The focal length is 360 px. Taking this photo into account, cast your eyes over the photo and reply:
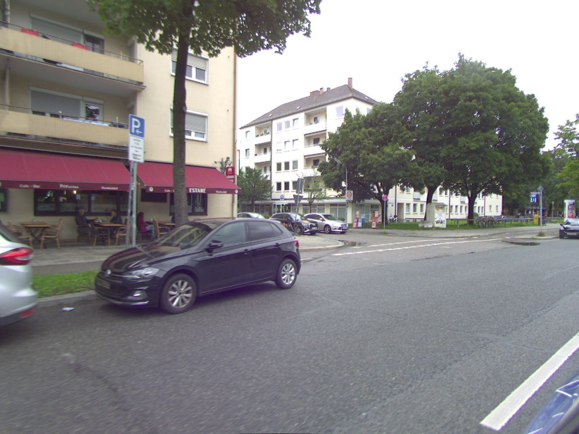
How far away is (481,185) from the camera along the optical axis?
35.1 m

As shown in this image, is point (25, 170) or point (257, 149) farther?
point (257, 149)

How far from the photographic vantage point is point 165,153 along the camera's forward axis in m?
16.2

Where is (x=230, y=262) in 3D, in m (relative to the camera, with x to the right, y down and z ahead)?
(-1.02, 0.77, 6.22)

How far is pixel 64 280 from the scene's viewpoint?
6.70 m

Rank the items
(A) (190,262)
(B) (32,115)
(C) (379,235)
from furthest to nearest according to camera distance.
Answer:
(C) (379,235) > (B) (32,115) > (A) (190,262)

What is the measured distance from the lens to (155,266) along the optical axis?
528 cm

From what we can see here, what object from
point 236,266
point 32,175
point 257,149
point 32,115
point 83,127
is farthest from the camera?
point 257,149

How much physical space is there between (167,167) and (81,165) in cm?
340

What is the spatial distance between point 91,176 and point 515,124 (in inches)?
1239

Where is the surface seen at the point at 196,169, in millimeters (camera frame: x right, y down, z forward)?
(-4343, -2115, 16593)

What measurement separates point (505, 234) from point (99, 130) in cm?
2748

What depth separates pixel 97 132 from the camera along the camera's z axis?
45.5 ft

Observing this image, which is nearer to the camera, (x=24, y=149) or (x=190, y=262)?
(x=190, y=262)

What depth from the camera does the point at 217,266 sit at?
6.03m

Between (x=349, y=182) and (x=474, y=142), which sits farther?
(x=349, y=182)

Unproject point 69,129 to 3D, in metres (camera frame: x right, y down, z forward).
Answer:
(-8.27, -3.16, 13.22)

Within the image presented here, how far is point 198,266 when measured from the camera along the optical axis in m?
5.69

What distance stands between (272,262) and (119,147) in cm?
1229

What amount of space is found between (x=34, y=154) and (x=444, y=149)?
28.3 m

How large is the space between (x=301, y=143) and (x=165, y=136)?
118ft

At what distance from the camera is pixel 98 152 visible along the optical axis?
46.9 ft

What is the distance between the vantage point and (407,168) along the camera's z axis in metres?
28.7
